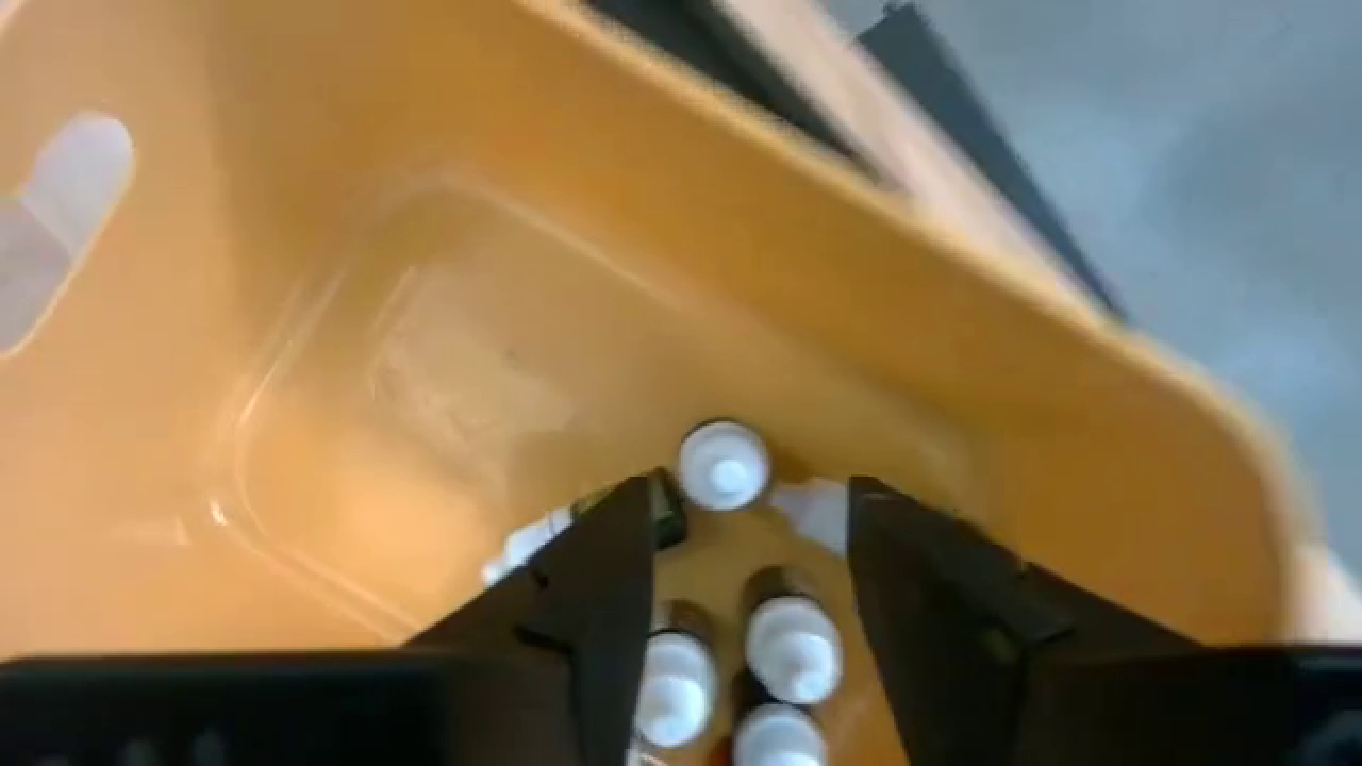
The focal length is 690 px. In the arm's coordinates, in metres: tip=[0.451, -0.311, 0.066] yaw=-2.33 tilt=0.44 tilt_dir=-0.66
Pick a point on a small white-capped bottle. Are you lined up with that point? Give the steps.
Small white-capped bottle: at (726, 458)
Where the gripper would land: (753, 490)
Gap right in the picture ≈ -0.006 m
Gap up in the picture ≈ 0.006 m
Picture right, in the arm's axes = (cos(yaw), sin(yaw)) = (cos(-2.33), sin(-2.33)) = (-0.688, -0.725)
Picture up, in the arm's axes = (-sin(yaw), cos(yaw)) = (0.725, -0.688)
Move = gap right · picture right + gap up · picture up = -0.006 · (-0.688, -0.725) + 0.006 · (0.725, -0.688) = (0.008, 0.000) m
Goal = tip + move = (0.451, -0.311) + (0.008, 0.000) = (0.459, -0.311) m
Length of the move = √(0.008² + 0.000²) = 0.008 m
Lined up (within 0.02 m)? 0.008 < 0.02, so yes
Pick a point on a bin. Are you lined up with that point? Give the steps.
Bin: at (464, 256)
Where the gripper would land: (753, 490)
Gap right in the picture ≈ -0.070 m
Gap up in the picture ≈ 0.055 m
Picture right, in the arm's axes = (cos(yaw), sin(yaw)) = (cos(-2.33), sin(-2.33)) = (-0.688, -0.725)
Picture up, in the arm's axes = (-sin(yaw), cos(yaw)) = (0.725, -0.688)
Move = gap right · picture right + gap up · picture up = -0.070 · (-0.688, -0.725) + 0.055 · (0.725, -0.688) = (0.088, 0.013) m
Goal = tip + move = (0.451, -0.311) + (0.088, 0.013) = (0.539, -0.298) m
Length of the move = √(0.088² + 0.013²) = 0.089 m
Lined up (within 0.02 m)? 0.089 ≥ 0.02, so no
